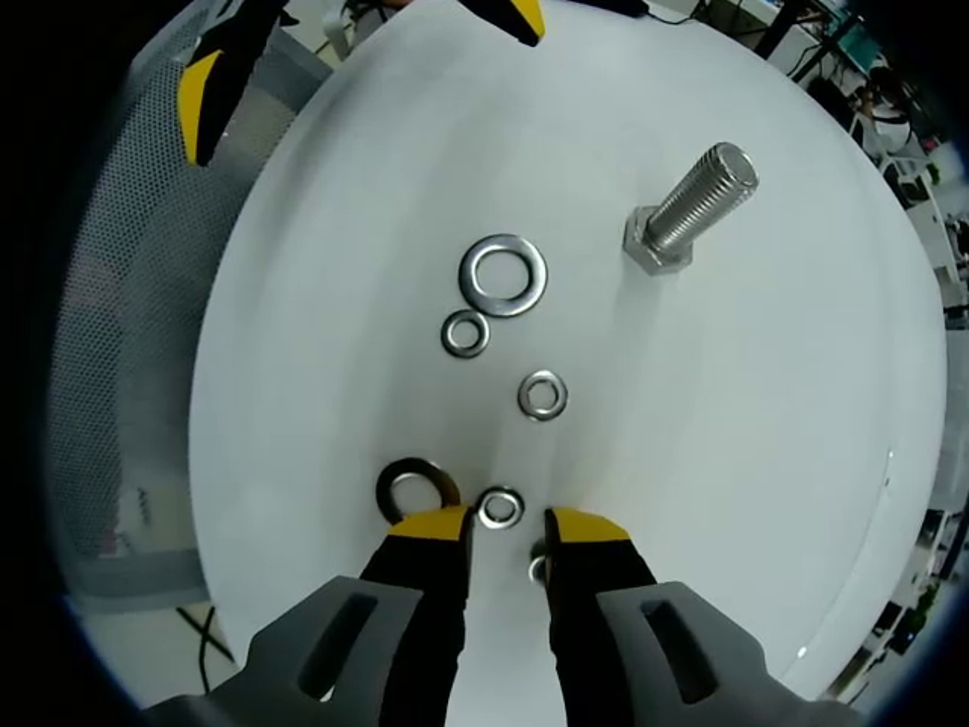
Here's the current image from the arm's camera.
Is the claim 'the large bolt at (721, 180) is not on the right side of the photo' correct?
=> no
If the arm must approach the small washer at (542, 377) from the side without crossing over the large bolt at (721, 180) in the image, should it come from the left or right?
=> left
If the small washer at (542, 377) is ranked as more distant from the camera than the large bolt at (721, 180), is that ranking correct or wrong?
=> correct
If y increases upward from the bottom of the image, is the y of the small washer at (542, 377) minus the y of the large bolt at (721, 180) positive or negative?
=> negative
